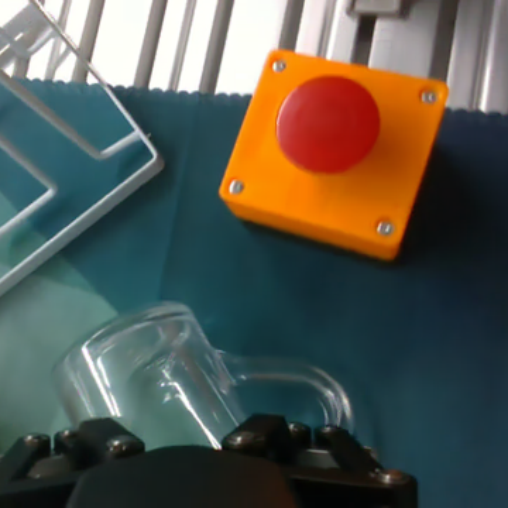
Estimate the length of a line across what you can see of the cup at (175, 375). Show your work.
True size ≈ 13.7 cm
Opposite edges: (54, 375), (328, 375)
Apparent size = 328 − 54 = 274 px
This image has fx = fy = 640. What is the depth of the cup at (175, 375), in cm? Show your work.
Distance from the camera = focal length × true size / apparent size = 640 × 13.7 / 274 = 32.0 cm
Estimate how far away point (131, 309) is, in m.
0.337
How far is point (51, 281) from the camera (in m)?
0.354
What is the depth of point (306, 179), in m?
0.265
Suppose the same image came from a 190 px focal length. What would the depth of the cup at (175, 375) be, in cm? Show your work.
Distance from the camera = focal length × true size / apparent size = 190 × 13.7 / 274 = 9.5 cm
